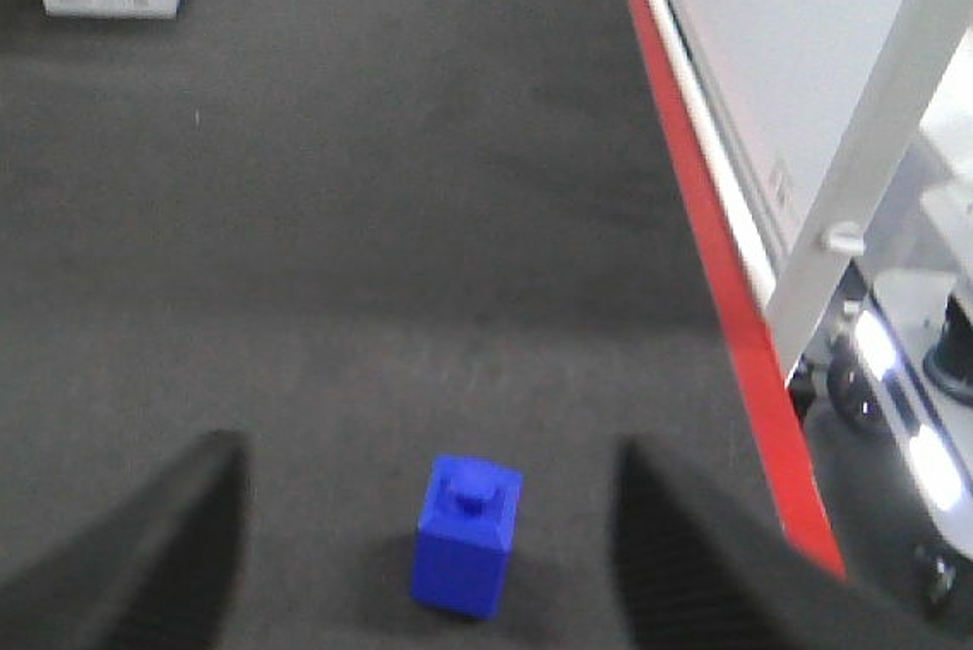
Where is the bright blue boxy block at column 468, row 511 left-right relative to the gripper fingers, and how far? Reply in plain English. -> Approximately 1.9 centimeters to the right.
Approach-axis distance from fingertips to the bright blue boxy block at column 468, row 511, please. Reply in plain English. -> 24.1 centimeters in the pointing direction.
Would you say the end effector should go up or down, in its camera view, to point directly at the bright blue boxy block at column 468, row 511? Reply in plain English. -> Down.
